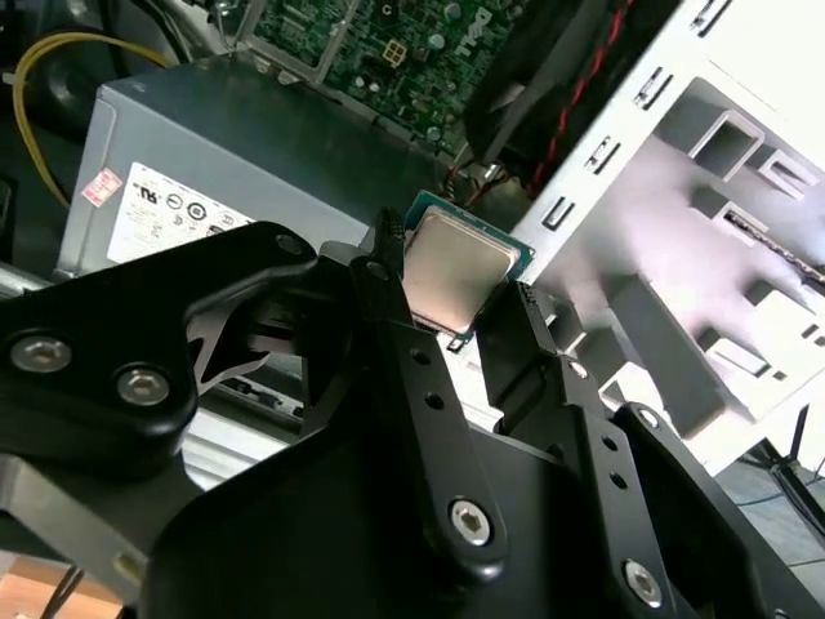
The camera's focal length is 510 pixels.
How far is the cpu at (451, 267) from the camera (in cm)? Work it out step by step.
Physical span: about 3.3 cm
Edge pixels: (424, 319), (478, 219)
Span in pixels = sqrt((478 - 424)^2 + (319 - 219)^2) = 114 px
Depth = focal length * physical span / span in pixels = 510 * 3.3 / 114 = 14.8 cm
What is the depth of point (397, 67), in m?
0.287
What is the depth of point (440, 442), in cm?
7.2
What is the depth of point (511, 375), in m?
0.132
